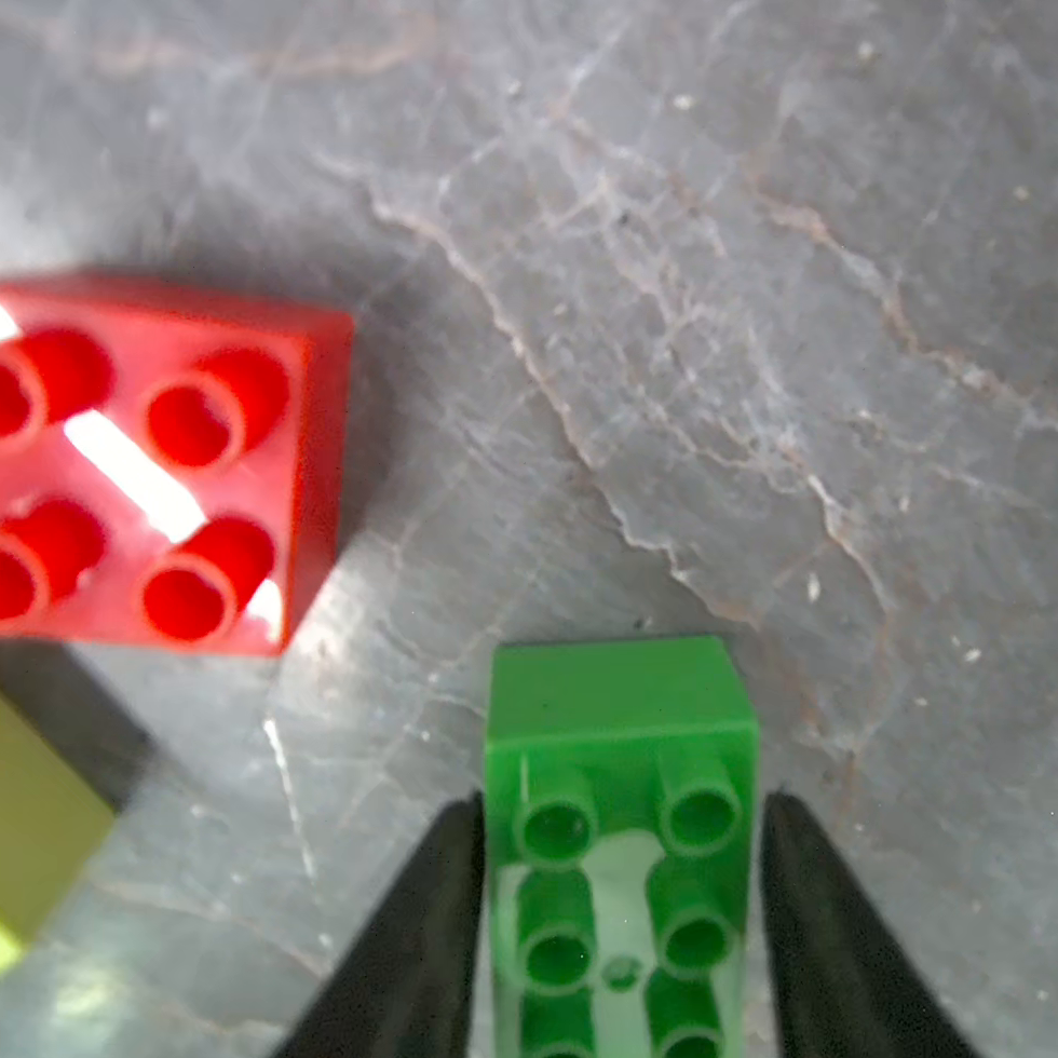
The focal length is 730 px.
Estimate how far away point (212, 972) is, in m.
0.10
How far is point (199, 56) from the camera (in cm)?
7.8
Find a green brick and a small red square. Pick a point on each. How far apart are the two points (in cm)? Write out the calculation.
Green brick: at (619, 727), depth ≈ 8.4 cm
Small red square: at (136, 407), depth ≈ 6.4 cm
Difference across the image ≈ 5.4 cm
Depth difference = 8.4 - 6.4 = 2.0 cm
Total distance = √(difference across the image² + depth difference²) = √(5.4² + 2.0²) = 5.8 cm
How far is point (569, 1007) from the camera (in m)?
0.09
